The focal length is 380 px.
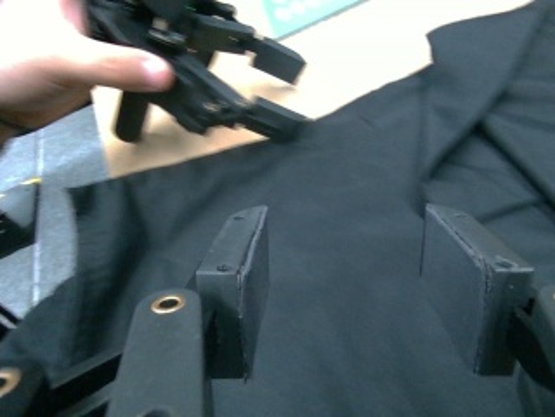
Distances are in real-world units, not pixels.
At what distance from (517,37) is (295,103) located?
0.160 m

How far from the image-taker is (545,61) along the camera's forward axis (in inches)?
9.05

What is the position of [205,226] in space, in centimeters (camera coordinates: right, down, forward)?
(-4.5, 1.1, 24.3)

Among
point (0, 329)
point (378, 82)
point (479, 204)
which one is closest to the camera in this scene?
point (479, 204)

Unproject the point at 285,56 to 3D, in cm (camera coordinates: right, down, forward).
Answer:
(0.7, -11.7, 29.0)

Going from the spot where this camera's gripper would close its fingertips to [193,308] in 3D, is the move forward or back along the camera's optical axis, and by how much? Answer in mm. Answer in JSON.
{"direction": "back", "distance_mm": 44}

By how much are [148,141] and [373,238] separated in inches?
8.03

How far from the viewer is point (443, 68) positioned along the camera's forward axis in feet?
0.830

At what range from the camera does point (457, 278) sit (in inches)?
3.19

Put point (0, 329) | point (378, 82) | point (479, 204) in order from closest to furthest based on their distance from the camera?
point (479, 204)
point (378, 82)
point (0, 329)

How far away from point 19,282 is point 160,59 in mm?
1391

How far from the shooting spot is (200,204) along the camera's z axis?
256 mm

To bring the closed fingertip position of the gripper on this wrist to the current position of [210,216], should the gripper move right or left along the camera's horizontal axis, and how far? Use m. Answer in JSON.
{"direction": "left", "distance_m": 0.061}

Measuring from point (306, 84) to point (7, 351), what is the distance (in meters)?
0.335

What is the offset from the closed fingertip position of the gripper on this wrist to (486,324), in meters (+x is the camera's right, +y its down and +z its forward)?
(0.022, 0.017, -0.040)

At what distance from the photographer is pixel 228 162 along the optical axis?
271 millimetres

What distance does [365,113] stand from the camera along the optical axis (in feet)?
0.868

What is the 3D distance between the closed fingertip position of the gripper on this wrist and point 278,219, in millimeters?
121

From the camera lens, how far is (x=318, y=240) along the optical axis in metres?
0.214

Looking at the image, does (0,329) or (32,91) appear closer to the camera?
(32,91)

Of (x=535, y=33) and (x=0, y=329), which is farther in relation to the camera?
(x=0, y=329)

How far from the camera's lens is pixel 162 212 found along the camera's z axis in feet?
0.847

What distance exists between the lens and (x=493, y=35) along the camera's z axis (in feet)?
0.800

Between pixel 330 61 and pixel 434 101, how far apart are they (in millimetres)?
105

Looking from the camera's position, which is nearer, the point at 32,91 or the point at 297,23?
the point at 32,91

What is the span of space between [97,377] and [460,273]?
0.239ft

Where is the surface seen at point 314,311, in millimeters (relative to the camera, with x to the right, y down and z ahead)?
(19, 52, 191)
